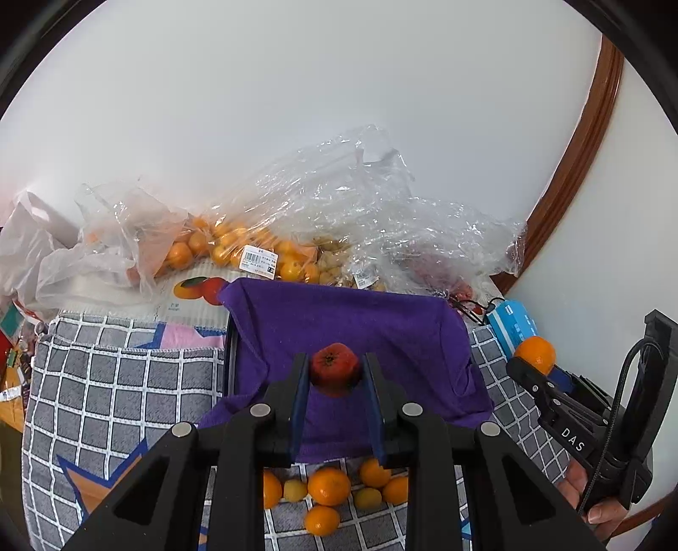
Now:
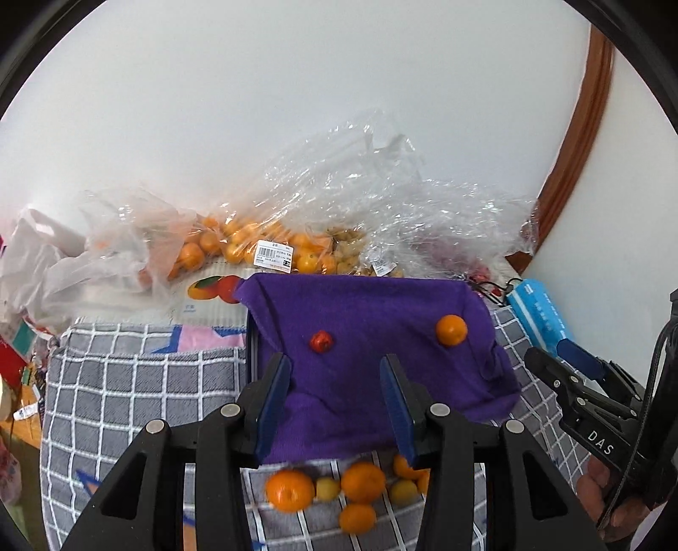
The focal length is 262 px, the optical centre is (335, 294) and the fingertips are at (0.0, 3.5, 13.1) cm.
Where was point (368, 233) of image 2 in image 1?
[352, 245]
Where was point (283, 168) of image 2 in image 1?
[275, 176]
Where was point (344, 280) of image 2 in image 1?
[325, 290]
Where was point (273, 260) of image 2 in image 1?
[258, 265]
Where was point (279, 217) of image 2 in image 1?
[267, 223]
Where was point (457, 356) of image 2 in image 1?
[431, 370]
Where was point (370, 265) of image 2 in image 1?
[351, 278]
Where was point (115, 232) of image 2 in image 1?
[108, 227]
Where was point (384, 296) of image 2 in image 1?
[363, 308]
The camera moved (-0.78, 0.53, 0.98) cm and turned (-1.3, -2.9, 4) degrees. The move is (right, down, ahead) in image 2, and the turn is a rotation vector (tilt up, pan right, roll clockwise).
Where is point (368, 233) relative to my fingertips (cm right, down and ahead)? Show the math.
In image 1: (352, 245)
Lens distortion: small
Corrected for the turn = (352, 245) rotated by (1.3, 2.9, -4) degrees = (362, 237)
Parallax in x = 362 − 368 = -6 px, too small to triangulate
Estimated depth ≈ 36.5 cm
Right of the camera ≈ 4.7 cm
Down from the camera ≈ -8.7 cm
From the fingertips = (right, down, depth) − fingertips = (4.7, -8.7, 36.5) − (0.0, 3.5, 13.1) = (4.7, -12.2, 23.4) cm
If I closed now, would that point be between the fingertips? no
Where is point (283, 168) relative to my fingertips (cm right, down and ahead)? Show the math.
In image 1: (275, 176)
Lens distortion: too large to triangulate
Estimated depth ≈ 29.5 cm
Right of the camera ≈ -6.4 cm
Down from the camera ≈ -15.8 cm
From the fingertips = (right, down, depth) − fingertips = (-6.4, -15.8, 29.5) − (0.0, 3.5, 13.1) = (-6.4, -19.3, 16.4) cm
If I closed now, would that point be between the fingertips? no
